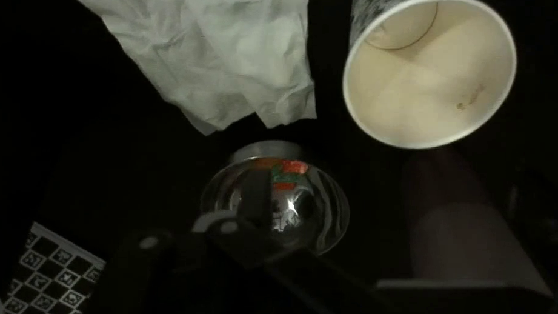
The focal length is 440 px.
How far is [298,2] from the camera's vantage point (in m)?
0.306

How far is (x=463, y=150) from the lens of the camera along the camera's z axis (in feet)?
1.281

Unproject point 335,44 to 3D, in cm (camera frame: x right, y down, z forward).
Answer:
(4.3, -8.6, 33.6)

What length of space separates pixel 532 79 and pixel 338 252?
0.256 m

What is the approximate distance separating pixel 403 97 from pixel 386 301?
0.651ft

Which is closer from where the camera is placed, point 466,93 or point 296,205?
point 466,93

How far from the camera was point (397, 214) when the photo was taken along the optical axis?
0.441 meters

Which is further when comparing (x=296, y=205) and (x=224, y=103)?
(x=296, y=205)

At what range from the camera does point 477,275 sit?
0.864 ft

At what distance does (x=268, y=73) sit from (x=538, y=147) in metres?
0.251

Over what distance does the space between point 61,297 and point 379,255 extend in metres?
0.355

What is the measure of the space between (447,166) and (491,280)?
0.128 meters

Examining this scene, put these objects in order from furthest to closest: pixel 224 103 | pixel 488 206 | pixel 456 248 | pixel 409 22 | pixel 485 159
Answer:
pixel 485 159 > pixel 224 103 > pixel 488 206 > pixel 456 248 > pixel 409 22

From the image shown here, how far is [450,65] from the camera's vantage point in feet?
0.824

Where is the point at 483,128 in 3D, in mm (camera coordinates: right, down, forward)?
(177, -25, 374)

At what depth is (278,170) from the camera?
383 mm

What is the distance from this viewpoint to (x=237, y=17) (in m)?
0.314

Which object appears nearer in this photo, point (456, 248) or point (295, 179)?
point (456, 248)

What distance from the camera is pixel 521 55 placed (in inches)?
13.03

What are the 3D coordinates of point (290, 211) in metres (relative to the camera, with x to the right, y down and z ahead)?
(0.011, 0.048, 0.397)

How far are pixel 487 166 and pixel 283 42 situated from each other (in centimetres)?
22.4

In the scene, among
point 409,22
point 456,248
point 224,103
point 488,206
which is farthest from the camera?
point 224,103

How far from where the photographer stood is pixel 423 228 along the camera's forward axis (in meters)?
0.321
